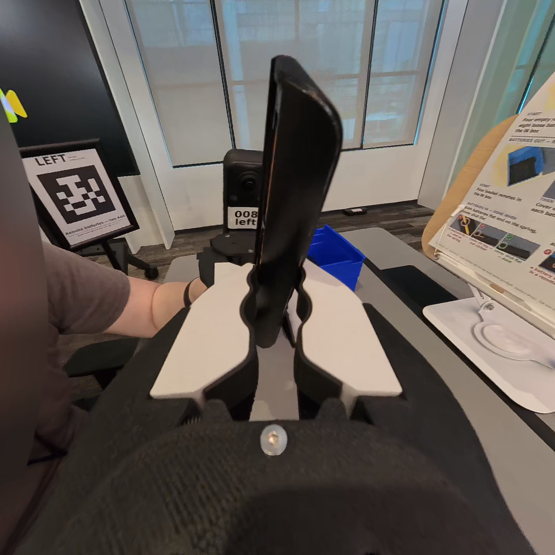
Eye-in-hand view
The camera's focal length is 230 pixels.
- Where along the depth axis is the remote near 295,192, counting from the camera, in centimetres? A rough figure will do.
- I'd estimate 9 cm.
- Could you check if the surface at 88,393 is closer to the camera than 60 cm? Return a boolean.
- false
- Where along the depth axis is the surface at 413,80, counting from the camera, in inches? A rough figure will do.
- 103 in from the camera.
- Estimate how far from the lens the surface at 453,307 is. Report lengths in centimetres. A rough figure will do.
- 49 cm, roughly.
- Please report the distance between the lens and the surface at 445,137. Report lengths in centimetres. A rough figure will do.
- 273 cm, roughly.
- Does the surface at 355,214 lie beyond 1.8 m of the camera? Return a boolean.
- true
